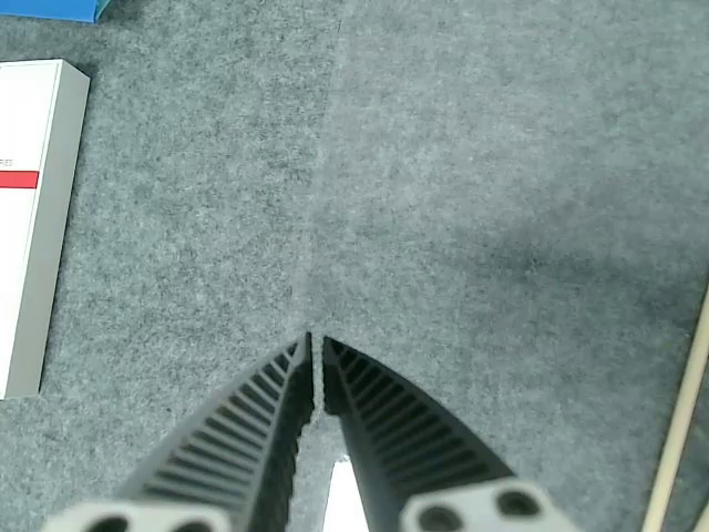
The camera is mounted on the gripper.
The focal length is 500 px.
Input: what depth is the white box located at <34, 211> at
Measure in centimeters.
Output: 26.7 cm
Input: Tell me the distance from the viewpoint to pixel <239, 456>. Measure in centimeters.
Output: 8.5 cm
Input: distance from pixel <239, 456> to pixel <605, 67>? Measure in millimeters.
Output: 228 mm
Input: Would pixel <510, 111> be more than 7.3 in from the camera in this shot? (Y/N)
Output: Y
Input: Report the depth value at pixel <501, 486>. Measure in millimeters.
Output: 73 mm
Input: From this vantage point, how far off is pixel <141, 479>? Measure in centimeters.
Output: 7.9 cm
